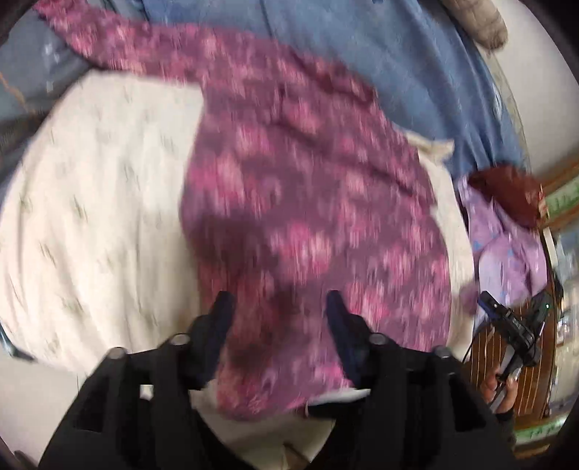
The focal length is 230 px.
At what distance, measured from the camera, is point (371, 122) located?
360mm

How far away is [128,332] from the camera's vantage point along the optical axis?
0.122 meters

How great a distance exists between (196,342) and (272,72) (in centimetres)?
38.0

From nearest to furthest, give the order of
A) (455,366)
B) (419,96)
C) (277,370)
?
(455,366), (277,370), (419,96)

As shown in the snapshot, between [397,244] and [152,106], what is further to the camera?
[397,244]

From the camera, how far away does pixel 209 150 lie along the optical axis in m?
0.197

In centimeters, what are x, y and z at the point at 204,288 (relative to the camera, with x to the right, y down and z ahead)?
(-6.4, 4.1, 16.0)

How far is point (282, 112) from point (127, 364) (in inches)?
11.94

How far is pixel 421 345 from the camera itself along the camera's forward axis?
26.8cm

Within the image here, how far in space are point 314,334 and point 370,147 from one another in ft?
0.943

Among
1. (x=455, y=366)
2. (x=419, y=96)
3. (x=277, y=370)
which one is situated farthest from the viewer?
(x=419, y=96)

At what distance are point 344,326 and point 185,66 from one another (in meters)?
0.366

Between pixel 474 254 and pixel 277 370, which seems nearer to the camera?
pixel 277 370

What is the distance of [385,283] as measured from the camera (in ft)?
0.843

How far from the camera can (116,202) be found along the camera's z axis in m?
0.144

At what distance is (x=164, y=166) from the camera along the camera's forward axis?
176 millimetres

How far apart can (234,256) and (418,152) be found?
538 millimetres

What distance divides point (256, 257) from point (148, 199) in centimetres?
10.6

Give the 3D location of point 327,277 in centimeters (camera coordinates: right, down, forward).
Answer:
(3.8, 4.2, 22.1)

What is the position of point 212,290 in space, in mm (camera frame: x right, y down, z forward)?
(-59, 42, 162)

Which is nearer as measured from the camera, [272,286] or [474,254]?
[272,286]

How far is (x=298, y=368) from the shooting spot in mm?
174

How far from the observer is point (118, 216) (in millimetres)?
142
